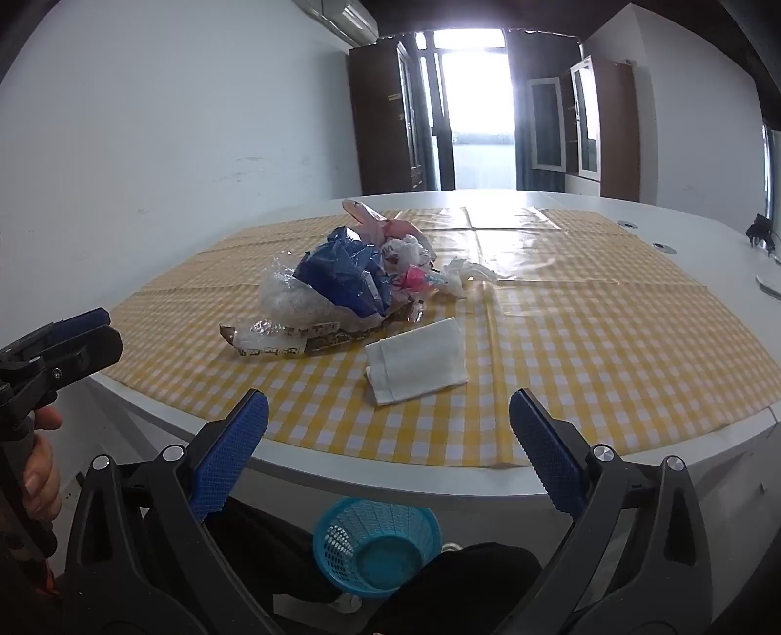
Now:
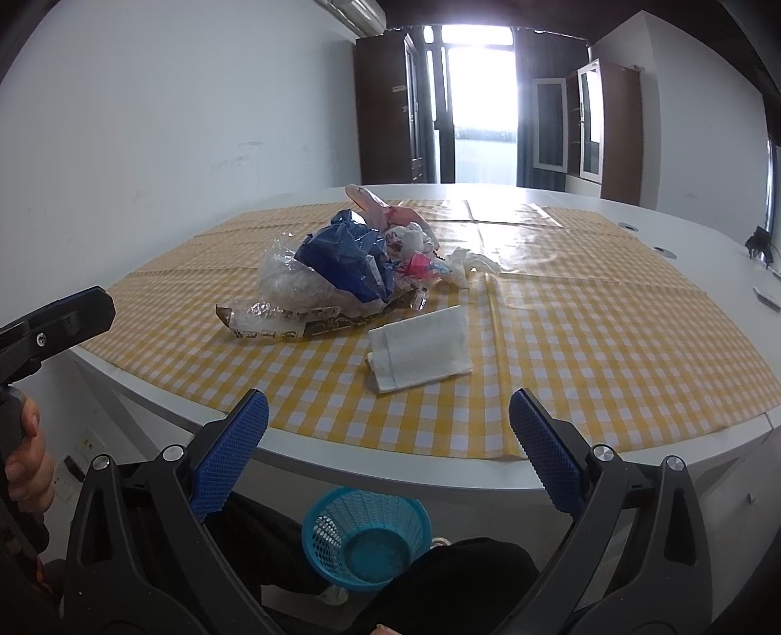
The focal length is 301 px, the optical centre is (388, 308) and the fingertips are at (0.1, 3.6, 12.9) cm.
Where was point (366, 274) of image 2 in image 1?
[363, 289]
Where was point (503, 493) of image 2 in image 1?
[498, 499]
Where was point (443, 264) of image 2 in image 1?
[438, 276]
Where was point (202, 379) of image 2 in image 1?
[209, 396]
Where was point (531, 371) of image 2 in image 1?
[527, 379]
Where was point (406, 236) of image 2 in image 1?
[402, 249]
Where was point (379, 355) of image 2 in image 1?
[376, 369]
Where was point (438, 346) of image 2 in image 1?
[433, 358]
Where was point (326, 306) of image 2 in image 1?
[326, 322]
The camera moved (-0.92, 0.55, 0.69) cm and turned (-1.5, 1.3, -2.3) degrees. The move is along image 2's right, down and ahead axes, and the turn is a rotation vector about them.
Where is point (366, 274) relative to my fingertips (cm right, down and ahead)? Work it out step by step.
In image 1: (363, 289)
Lens distortion: small
Corrected for the turn = (363, 289) rotated by (1.5, -1.3, 2.3) degrees = (357, 280)
Parallax in x = 357 − 366 = -9 px, too small to triangulate
Depth ≈ 28.2 cm
Right of the camera = (x − centre x) × depth ÷ focal length = (366 − 388) × 28.2 ÷ 301 = -2.1 cm
Down from the camera = (y − centre y) × depth ÷ focal length = (274 − 308) × 28.2 ÷ 301 = -3.2 cm
From the fingertips = (right, down, depth) − fingertips = (-2.1, -3.2, 28.2) − (0.1, 3.6, 12.9) = (-2.2, -6.8, 15.3) cm
Between the fingers? no
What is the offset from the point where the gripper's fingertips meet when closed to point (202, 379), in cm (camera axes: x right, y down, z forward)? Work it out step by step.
In image 1: (209, 396)
Lens distortion: too large to triangulate
Depth ≈ 22.8 cm
Right of the camera ≈ -16.7 cm
Down from the camera ≈ 6.4 cm
From the fingertips = (right, down, depth) − fingertips = (-16.7, 6.4, 22.8) − (0.1, 3.6, 12.9) = (-16.8, 2.8, 9.9) cm
Between the fingers? no
